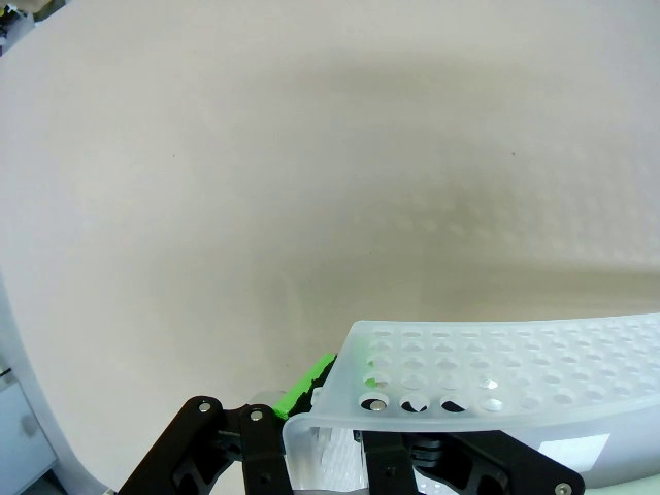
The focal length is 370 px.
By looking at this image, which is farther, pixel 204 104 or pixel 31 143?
pixel 31 143

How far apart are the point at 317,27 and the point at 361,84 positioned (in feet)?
0.120

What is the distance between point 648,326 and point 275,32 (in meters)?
0.220

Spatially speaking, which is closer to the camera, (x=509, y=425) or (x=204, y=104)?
(x=509, y=425)

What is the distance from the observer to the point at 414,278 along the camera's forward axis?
178mm

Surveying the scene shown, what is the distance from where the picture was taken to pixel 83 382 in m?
0.313

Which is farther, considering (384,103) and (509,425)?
(384,103)

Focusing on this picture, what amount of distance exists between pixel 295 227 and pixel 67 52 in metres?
0.231

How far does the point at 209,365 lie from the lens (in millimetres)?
238

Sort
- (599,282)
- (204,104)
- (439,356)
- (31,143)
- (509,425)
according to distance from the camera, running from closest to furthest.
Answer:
(509,425) < (439,356) < (599,282) < (204,104) < (31,143)

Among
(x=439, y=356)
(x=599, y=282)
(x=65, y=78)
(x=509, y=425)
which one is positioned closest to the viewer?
(x=509, y=425)

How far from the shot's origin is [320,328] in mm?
202

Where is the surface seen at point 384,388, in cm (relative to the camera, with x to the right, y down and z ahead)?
(1.6, 4.0, 10.4)

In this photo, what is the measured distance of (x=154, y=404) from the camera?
0.277 metres

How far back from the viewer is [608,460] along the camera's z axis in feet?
0.528

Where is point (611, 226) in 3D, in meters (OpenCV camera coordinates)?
(0.133, -0.012, 0.141)

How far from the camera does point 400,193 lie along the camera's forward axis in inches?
6.62

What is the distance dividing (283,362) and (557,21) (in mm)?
234

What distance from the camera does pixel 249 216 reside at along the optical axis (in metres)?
0.196

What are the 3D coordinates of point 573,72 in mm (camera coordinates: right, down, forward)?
(108, -80, 126)

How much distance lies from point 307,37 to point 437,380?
157 millimetres

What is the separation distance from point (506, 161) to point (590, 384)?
0.100 metres

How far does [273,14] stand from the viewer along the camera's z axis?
159 millimetres
